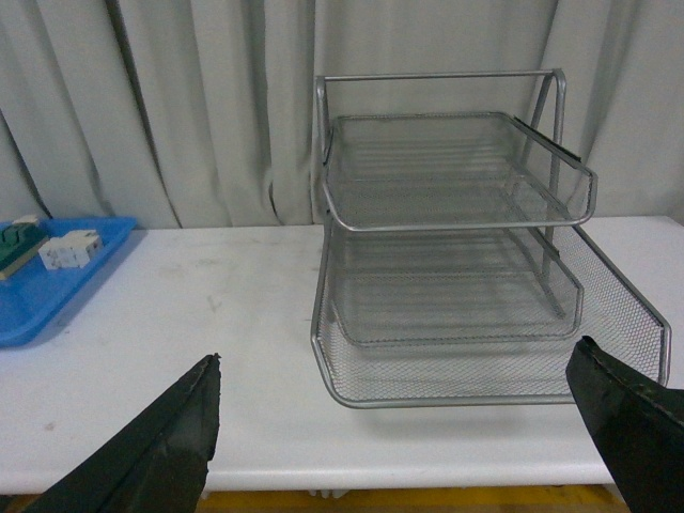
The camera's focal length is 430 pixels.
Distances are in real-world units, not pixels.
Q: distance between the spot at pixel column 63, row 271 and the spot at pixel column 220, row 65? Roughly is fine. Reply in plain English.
Measured point to point, the spot at pixel column 63, row 271 and the spot at pixel column 220, row 65 are 40 centimetres apart.
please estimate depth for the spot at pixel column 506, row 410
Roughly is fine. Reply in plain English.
The camera is separated from the spot at pixel column 506, row 410 by 40 centimetres.
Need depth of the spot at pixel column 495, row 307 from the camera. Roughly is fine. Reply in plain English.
The camera's distance to the spot at pixel column 495, row 307 comes out to 54 centimetres.
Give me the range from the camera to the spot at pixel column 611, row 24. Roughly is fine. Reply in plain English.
Seen from the camera, the spot at pixel column 611, row 24 lies at a depth of 58 centimetres.
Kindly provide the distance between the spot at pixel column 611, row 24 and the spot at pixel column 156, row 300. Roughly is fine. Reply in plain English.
The distance separating the spot at pixel column 611, row 24 and the spot at pixel column 156, row 300 is roughly 74 centimetres.
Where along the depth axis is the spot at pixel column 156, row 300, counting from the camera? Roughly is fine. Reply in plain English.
The camera sees the spot at pixel column 156, row 300 at a depth of 59 centimetres.
